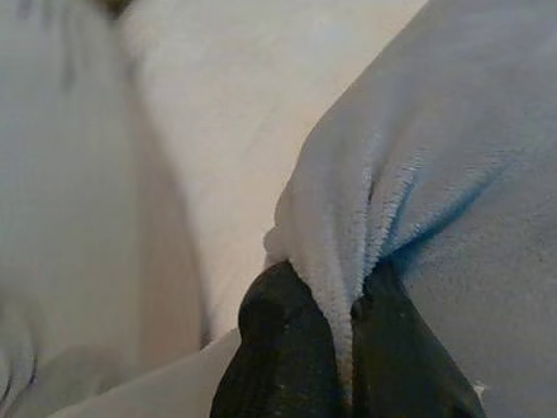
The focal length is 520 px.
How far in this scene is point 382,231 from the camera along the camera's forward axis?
0.089 meters

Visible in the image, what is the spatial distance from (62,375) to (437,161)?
0.174 meters

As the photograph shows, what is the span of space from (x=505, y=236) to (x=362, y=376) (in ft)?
0.166

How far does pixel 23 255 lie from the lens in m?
0.234

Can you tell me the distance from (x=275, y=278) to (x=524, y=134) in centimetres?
6.5

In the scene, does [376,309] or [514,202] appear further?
[514,202]

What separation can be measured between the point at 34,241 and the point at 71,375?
0.235 ft

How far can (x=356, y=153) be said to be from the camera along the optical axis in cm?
9.5

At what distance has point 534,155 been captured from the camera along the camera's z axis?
0.107 metres

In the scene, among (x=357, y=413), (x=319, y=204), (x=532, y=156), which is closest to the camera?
(x=357, y=413)

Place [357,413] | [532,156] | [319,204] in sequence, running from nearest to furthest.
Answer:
[357,413]
[319,204]
[532,156]

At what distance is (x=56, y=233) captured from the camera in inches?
10.14

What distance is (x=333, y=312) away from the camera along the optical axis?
0.074 metres

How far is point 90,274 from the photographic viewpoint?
254 millimetres

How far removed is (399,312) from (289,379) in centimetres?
2.1

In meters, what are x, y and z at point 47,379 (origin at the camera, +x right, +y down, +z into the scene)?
(-0.090, 0.067, 0.198)

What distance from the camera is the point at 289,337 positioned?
0.225 feet

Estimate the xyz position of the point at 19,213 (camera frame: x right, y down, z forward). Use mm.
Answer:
(-125, 2, 251)

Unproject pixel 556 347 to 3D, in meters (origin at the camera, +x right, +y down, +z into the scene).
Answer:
(0.048, 0.024, 0.087)

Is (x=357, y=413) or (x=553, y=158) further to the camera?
(x=553, y=158)

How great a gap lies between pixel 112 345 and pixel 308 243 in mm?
179

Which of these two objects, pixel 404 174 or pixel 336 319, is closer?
pixel 336 319

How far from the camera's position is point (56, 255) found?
24.7 cm
